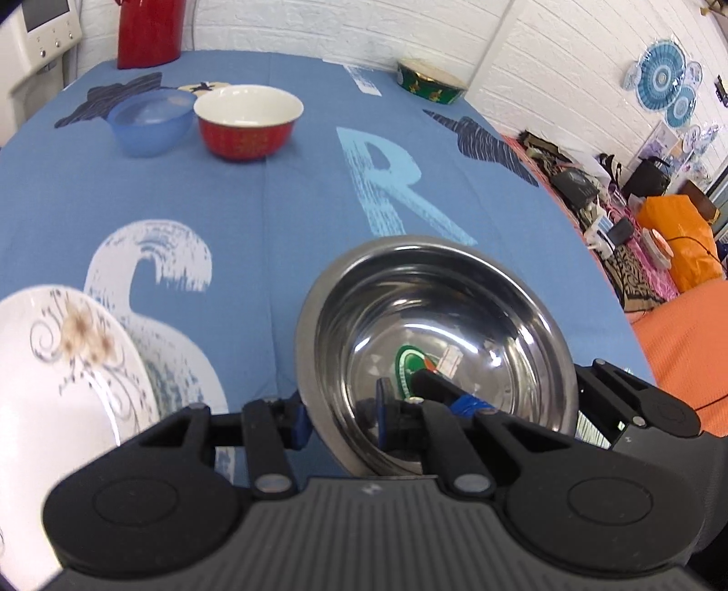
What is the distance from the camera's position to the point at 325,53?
59.2 centimetres

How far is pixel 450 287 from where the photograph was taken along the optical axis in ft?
0.623

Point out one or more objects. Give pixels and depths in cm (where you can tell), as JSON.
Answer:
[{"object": "white floral plate", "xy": [54, 363]}, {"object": "green-and-gold bowl", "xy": [430, 82], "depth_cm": 55.4}, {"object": "blue plastic bowl", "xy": [150, 121]}, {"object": "steel bowl", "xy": [432, 336], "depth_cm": 19.3}, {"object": "red thermos jug", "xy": [148, 32]}, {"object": "blue tablecloth", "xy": [282, 204], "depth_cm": 27.8}]

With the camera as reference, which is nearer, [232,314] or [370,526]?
[370,526]

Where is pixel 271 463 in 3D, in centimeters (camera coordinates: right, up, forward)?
(-2.3, -3.5, 6.5)

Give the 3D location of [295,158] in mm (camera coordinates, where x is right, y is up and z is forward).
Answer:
(-84, 150, 325)

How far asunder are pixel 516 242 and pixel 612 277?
409mm

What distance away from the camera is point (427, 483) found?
0.060 metres

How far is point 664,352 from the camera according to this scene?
583 mm

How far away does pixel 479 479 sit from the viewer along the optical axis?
61mm

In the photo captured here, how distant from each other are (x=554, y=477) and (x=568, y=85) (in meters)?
1.081

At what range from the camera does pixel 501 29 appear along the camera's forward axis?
1.885ft

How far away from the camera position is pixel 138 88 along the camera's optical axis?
0.344m

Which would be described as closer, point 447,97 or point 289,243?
point 289,243

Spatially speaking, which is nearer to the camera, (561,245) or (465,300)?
(465,300)

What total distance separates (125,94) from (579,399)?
2.061ft

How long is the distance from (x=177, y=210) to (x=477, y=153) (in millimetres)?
443

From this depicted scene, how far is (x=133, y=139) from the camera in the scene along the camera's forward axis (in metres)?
0.232
